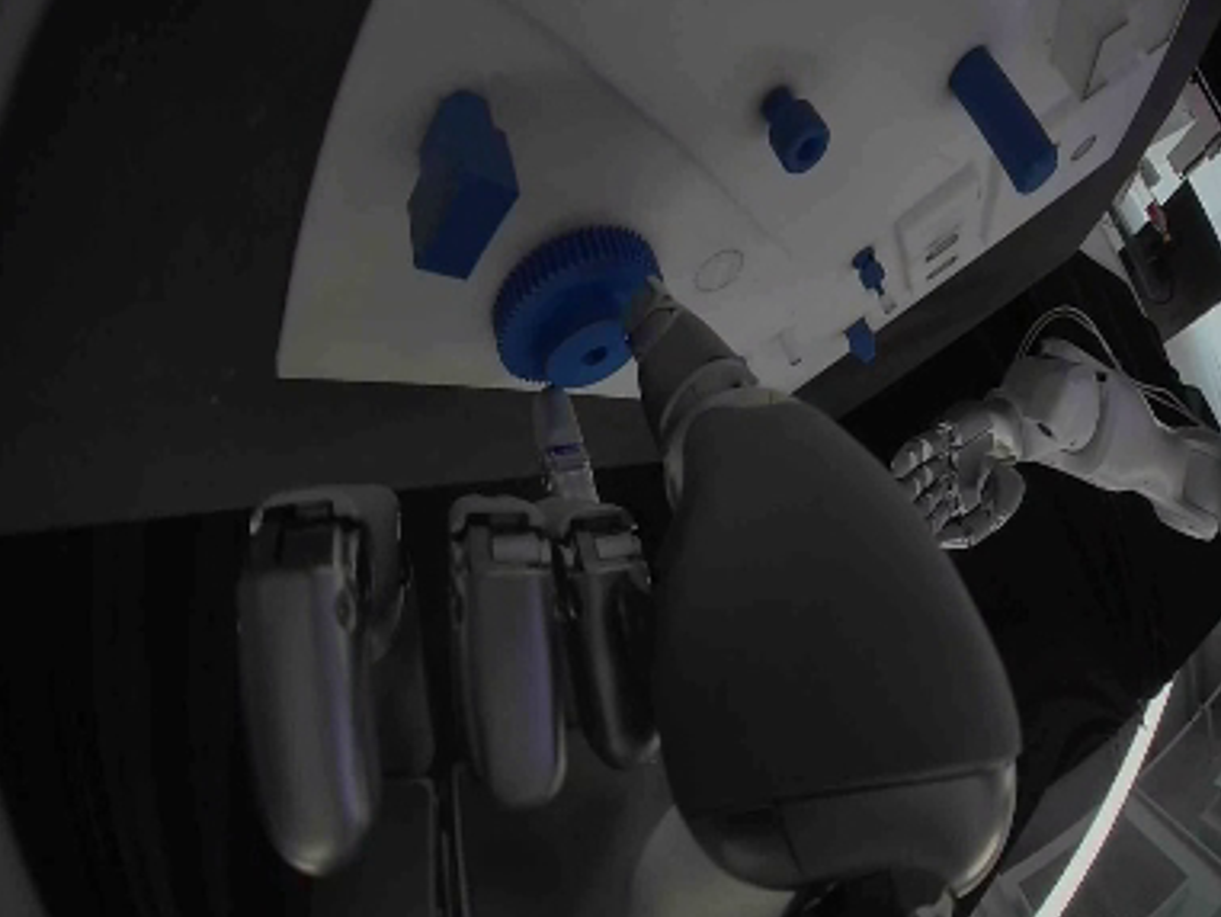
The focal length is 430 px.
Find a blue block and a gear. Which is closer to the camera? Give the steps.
Blue block: at (463, 181), depth ≈ 6.2 cm
Gear: at (572, 306), depth ≈ 12.6 cm
Comparison: 6.2 < 12.6
Closer to the camera: blue block
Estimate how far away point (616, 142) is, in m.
0.100
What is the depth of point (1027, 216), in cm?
26.1
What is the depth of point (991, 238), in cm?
26.7
